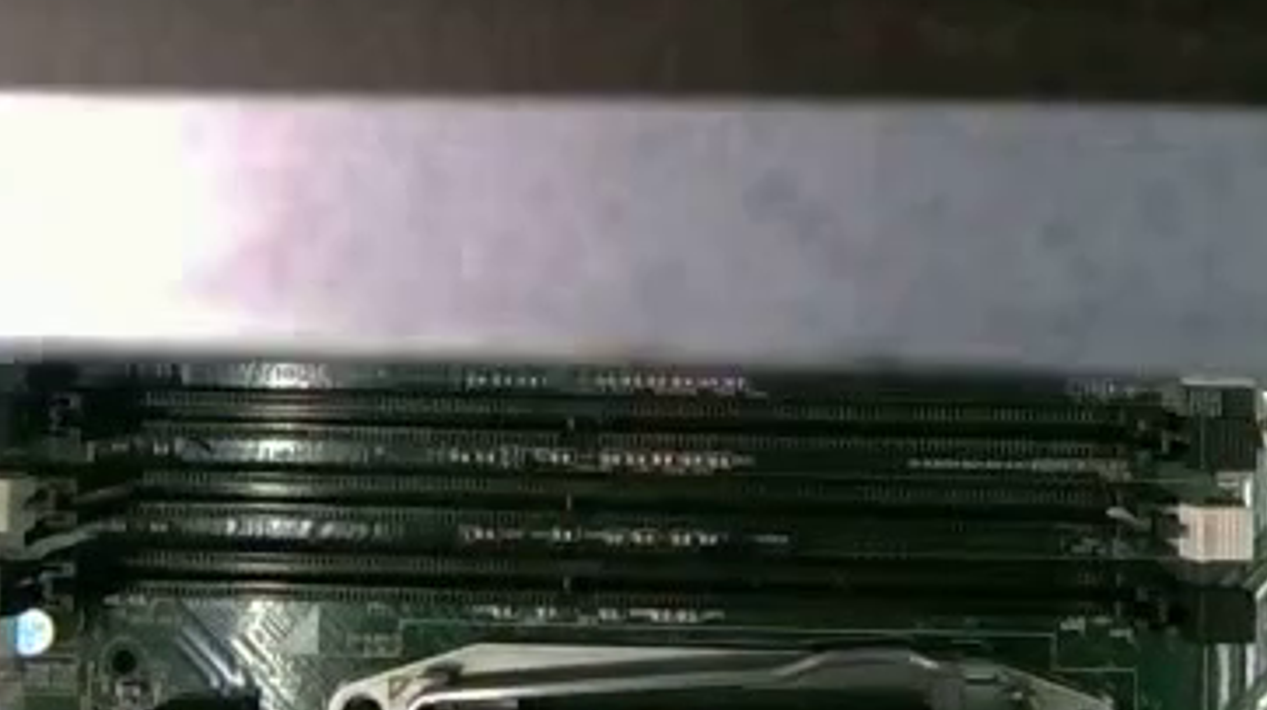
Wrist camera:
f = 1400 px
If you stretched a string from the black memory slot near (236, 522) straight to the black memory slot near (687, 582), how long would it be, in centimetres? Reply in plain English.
The black memory slot near (236, 522) and the black memory slot near (687, 582) are 5.9 centimeters apart.
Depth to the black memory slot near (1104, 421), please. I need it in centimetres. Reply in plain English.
The camera's distance to the black memory slot near (1104, 421) comes out to 17.8 centimeters.
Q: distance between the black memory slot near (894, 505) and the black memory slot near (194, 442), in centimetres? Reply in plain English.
The black memory slot near (194, 442) lies at a distance from the black memory slot near (894, 505) of about 9.1 centimeters.
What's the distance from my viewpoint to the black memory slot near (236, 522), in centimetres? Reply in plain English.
Seen from the camera, the black memory slot near (236, 522) lies at a depth of 18.0 centimeters.
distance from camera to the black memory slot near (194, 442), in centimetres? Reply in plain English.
The black memory slot near (194, 442) is at a depth of 18.0 centimeters.
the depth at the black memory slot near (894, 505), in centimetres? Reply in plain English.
The distance between the lens and the black memory slot near (894, 505) is 18.0 centimeters.
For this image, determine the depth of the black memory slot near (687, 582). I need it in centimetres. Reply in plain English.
Looking through the camera, the black memory slot near (687, 582) is about 18.0 centimeters away.
